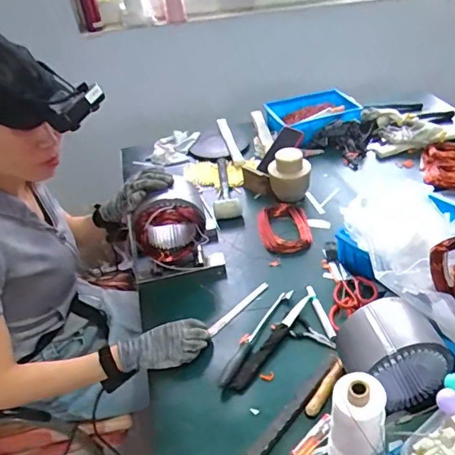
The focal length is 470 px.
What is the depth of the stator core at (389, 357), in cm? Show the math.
Edges: (348, 316), (433, 403)
Physical size ≈ 19.6 cm
Size in pixels = sqrt((433 - 348)^2 + (403 - 316)^2) = 122 px
Depth = focal length * physical size / size in pixels = 470 * 19.6 / 122 = 75.5 cm
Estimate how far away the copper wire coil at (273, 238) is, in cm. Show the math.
Edges: (257, 228), (310, 228)
Physical size ≈ 13.0 cm
Size in pixels = 310 - 257 = 53 px
Depth = focal length * physical size / size in pixels = 470 * 13.0 / 53 = 115.3 cm
